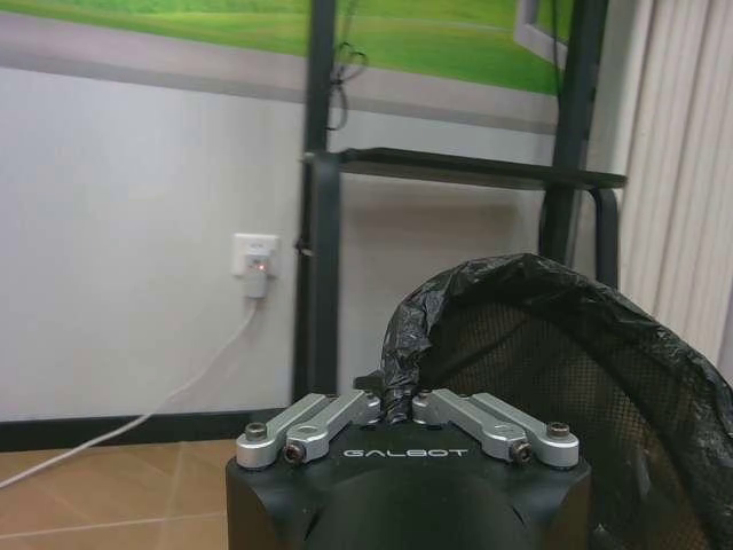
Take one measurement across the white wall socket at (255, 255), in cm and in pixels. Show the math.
Physical size: about 8.9 cm
Opposite edges: (233, 255), (278, 255)
Apparent size = 278 - 233 = 45 px
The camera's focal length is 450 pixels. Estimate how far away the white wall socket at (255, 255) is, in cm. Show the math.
Depth = focal length * physical size / apparent size = 450 * 8.9 / 45 = 89.0 cm
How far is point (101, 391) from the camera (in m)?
0.879
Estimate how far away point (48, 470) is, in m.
0.802
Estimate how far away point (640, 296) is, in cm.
97.2
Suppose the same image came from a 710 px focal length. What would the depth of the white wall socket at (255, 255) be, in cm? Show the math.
Depth = focal length * physical size / apparent size = 710 * 8.9 / 45 = 140.4 cm
